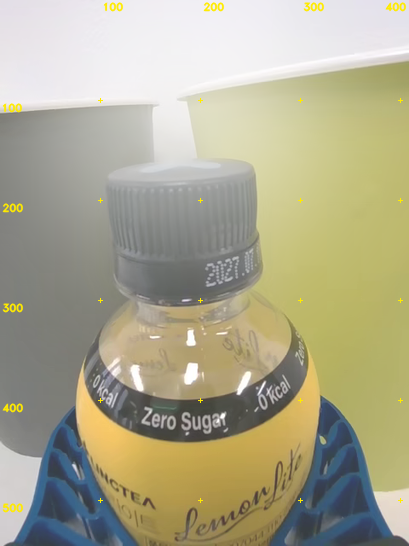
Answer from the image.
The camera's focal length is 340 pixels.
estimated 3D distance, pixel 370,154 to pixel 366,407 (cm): 12.7
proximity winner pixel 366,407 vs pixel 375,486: pixel 366,407
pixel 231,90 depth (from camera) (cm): 12.1
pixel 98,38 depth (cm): 25.9
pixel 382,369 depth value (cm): 15.3
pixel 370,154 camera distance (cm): 10.5
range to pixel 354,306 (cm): 13.9
